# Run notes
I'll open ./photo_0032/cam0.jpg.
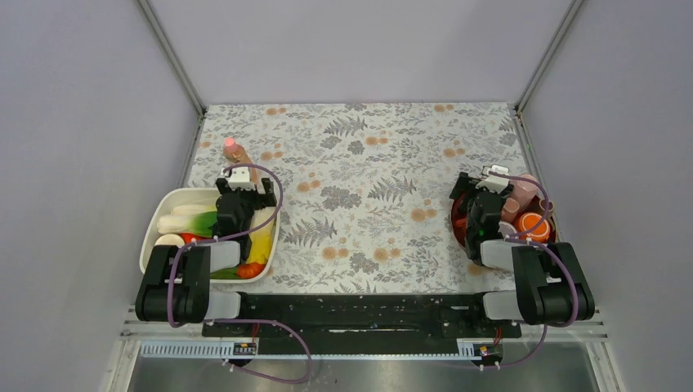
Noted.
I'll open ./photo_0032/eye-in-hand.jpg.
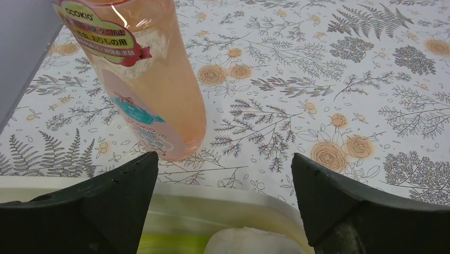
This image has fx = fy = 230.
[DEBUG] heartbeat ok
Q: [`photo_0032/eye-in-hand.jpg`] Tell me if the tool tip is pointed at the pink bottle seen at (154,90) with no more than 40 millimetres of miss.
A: no
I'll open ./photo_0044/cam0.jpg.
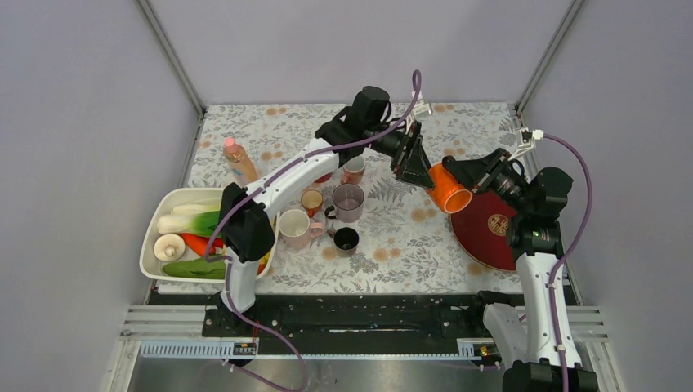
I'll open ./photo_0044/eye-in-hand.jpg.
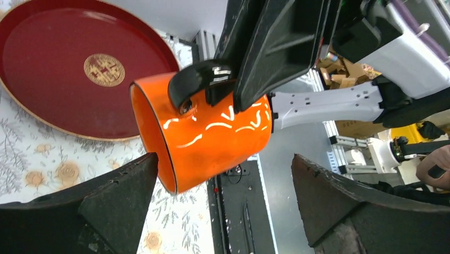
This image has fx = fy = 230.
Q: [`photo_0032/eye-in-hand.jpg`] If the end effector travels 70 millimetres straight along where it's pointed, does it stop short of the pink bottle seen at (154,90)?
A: no
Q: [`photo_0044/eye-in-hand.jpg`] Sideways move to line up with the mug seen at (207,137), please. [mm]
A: 9 millimetres to the left
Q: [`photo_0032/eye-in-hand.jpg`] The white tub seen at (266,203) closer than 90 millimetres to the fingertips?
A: yes
